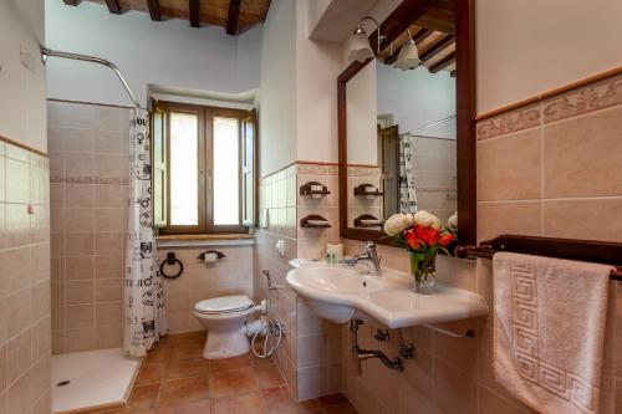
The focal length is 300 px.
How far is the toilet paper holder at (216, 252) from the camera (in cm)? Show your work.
Opposite edges: (197, 257), (225, 254)
Physical size ≈ 26.7 cm
Size in the image = √((225 − 197)² + (257 − 254)²) = 28 px
Distance from the camera = focal length × physical size / size in the image = 300 × 26.7 / 28 = 286.1 cm
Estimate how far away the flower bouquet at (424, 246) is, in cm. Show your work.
Opposite edges: (422, 209), (423, 293)
Physical size ≈ 30.3 cm
Size in the image = √((423 − 422)² + (293 − 209)²) = 84 px
Distance from the camera = focal length × physical size / size in the image = 300 × 30.3 / 84 = 108.2 cm
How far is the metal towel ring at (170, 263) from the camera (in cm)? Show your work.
Opposite edges: (171, 251), (171, 279)
Physical size ≈ 26.0 cm
Size in the image = 279 − 251 = 28 px
Distance from the camera = focal length × physical size / size in the image = 300 × 26.0 / 28 = 278.6 cm
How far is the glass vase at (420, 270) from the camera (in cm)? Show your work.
Opposite edges: (422, 253), (422, 293)
Physical size ≈ 14.7 cm
Size in the image = 293 − 253 = 40 px
Distance from the camera = focal length × physical size / size in the image = 300 × 14.7 / 40 = 110.2 cm
